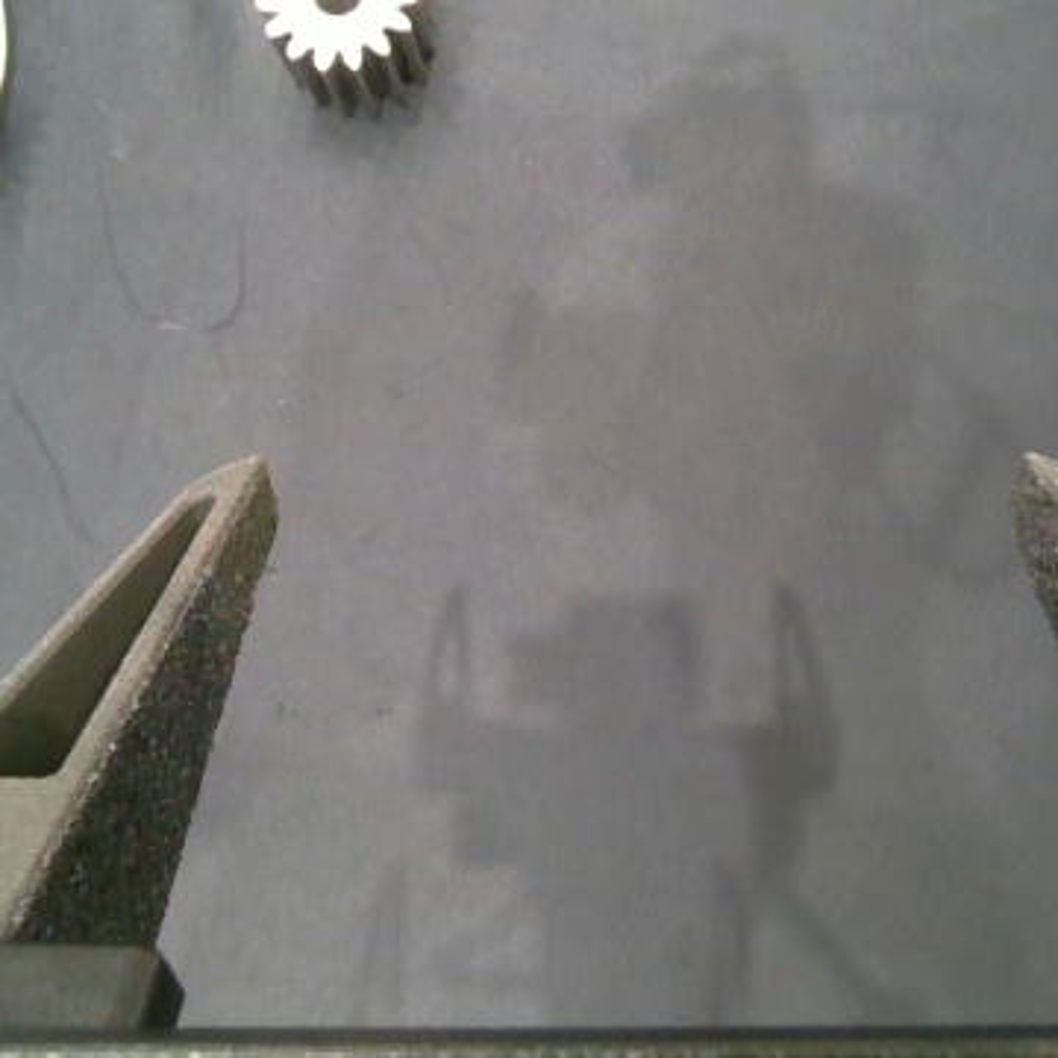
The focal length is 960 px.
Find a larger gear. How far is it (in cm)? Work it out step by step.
Pixel: (354, 45)
Edges: (286, 58), (430, 58)
Size in pixels = 430 - 286 = 144 px
Physical size ~ 4.6 cm
Depth = focal length * physical size / size in pixels = 960 * 4.6 / 144 = 30.7 cm
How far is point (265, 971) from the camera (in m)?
0.308
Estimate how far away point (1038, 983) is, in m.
0.300
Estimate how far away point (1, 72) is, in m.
0.315
